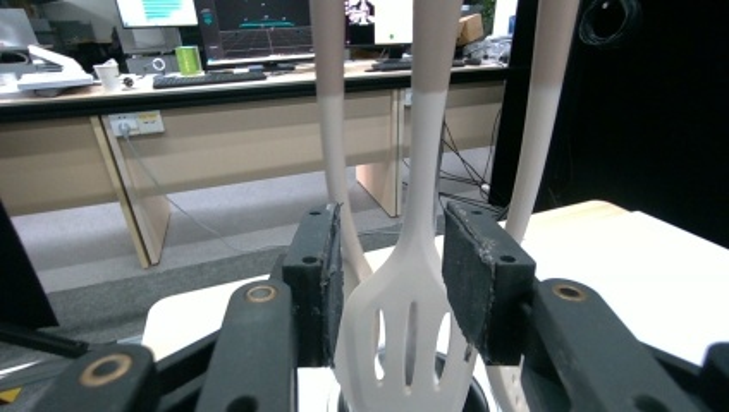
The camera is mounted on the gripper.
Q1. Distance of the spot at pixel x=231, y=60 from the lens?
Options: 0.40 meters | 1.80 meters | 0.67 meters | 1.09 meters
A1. 1.80 meters

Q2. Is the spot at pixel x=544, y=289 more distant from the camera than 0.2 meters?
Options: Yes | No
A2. No

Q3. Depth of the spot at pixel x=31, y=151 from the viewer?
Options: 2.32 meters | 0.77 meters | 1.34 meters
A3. 1.34 meters

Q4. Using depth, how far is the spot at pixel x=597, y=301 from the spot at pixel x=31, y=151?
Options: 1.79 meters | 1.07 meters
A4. 1.79 meters

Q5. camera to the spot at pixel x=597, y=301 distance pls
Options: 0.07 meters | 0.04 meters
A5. 0.07 meters

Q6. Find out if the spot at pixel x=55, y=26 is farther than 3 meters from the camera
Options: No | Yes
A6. Yes

